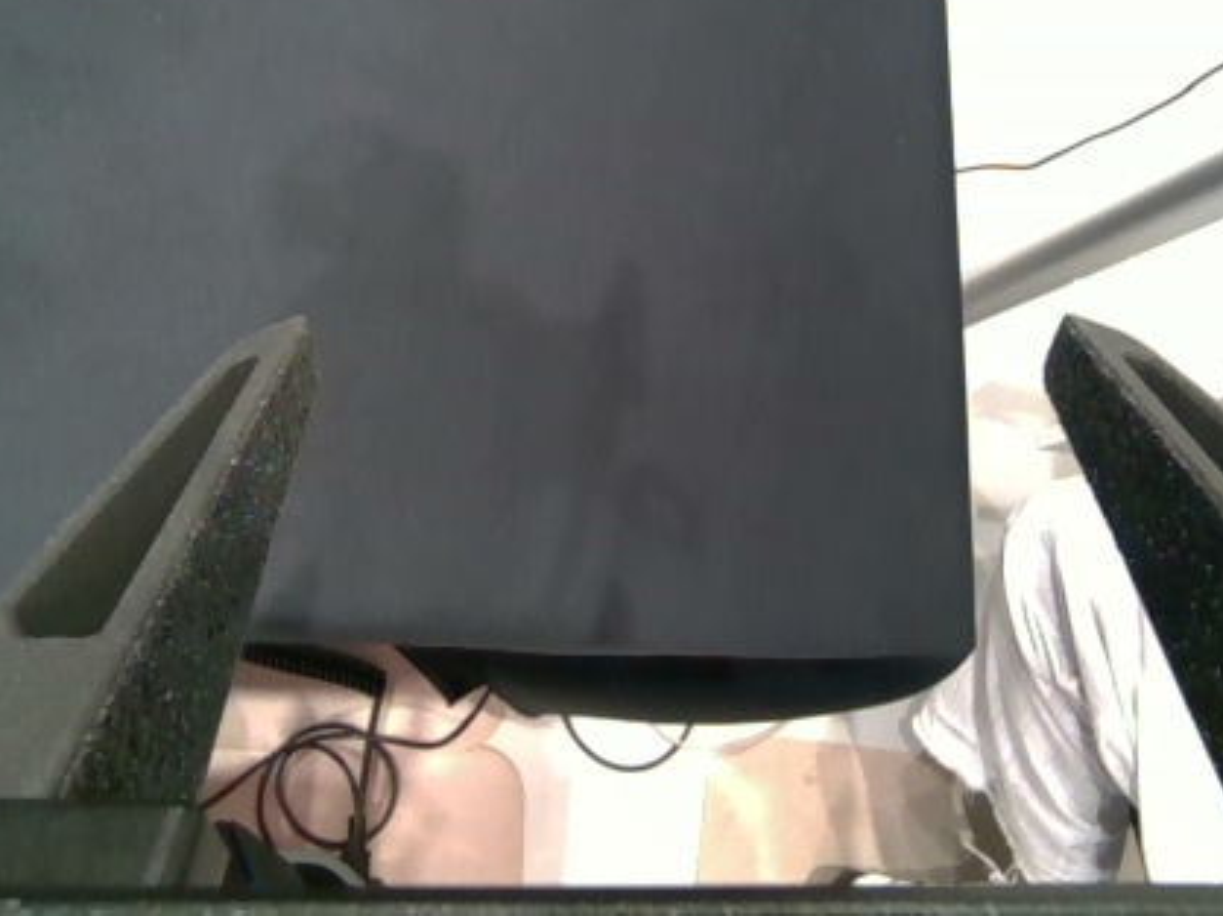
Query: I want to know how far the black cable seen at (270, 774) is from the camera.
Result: 37.8 in
